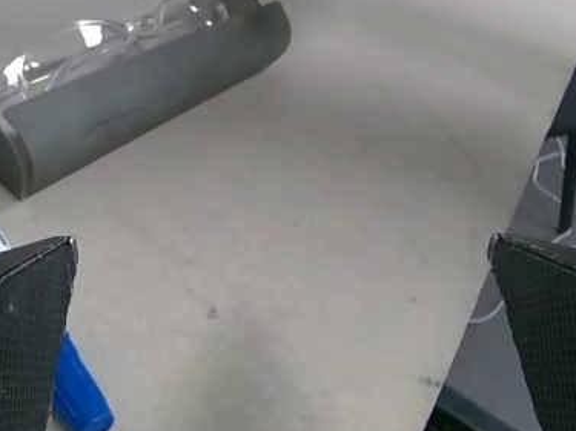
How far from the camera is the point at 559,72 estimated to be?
327 mm

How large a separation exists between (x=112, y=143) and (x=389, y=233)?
0.088 m

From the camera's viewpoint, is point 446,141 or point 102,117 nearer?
point 102,117

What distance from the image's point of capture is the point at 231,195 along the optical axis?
18.4 cm

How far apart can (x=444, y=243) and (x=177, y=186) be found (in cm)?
8.4

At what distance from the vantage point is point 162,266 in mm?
156

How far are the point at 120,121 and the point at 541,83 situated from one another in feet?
0.730

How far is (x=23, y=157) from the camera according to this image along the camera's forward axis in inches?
5.92

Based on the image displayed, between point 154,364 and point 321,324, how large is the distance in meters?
0.044

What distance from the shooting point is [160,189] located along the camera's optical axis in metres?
0.179

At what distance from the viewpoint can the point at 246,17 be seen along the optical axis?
0.222 metres

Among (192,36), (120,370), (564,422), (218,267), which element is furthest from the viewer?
(192,36)

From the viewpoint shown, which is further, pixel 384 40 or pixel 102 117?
pixel 384 40

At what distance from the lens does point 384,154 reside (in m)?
0.222

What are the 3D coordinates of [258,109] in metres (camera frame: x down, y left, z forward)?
(-0.039, 0.011, 0.224)

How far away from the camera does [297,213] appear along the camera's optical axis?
0.185 metres

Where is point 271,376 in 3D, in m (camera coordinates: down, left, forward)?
(0.037, 0.004, 0.139)

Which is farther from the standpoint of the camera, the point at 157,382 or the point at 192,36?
the point at 192,36

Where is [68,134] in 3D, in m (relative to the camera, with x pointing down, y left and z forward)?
(-0.022, 0.059, 0.158)

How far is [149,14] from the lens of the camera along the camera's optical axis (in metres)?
0.250

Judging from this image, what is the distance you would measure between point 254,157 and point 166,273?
0.202 ft

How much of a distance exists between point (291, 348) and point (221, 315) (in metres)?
0.019

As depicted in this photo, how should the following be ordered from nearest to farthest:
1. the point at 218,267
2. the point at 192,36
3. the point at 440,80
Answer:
the point at 218,267, the point at 192,36, the point at 440,80
